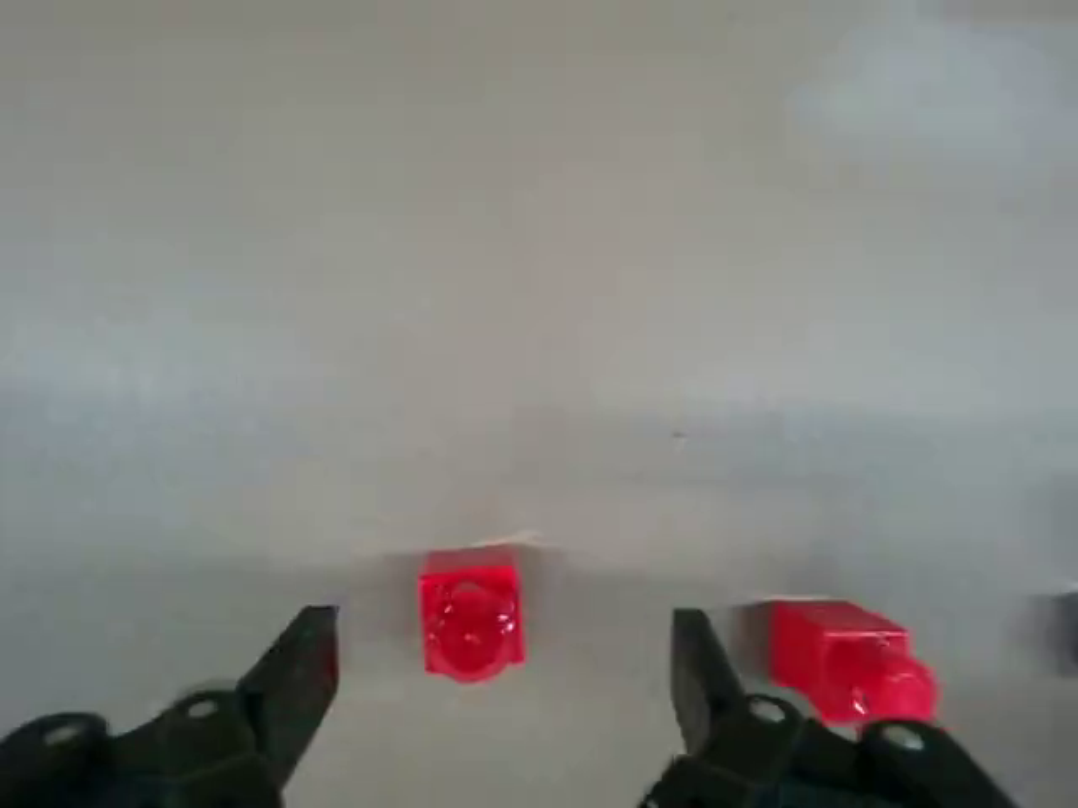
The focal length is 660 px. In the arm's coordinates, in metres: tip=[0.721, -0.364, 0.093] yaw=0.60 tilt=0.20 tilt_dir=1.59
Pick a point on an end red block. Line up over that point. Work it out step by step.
End red block: pixel (474, 621)
Going straight down, the gripper lands at: (500, 581)
Error right in the picture ≈ -0.008 m
Error up in the picture ≈ -0.010 m
Picture right, in the arm's axes = (cos(yaw), sin(yaw)) = (cos(0.60), sin(0.60)) = (0.825, 0.565)
Picture up, in the arm's axes = (-sin(yaw), cos(yaw)) = (-0.565, 0.825)
Move = error right * picture right + error up * picture up = -0.008 * (0.825, 0.565) + (-0.010) * (-0.565, 0.825) = (-0.001, -0.013) m
Goal = tip + move = (0.721, -0.364) + (-0.001, -0.013) = (0.720, -0.377) m
Distance to move = sqrt((-0.001)^2 + (-0.013)^2) = 0.013 m
Lined up to begin with (within 0.02 m)? 0.013 < 0.02, so yes
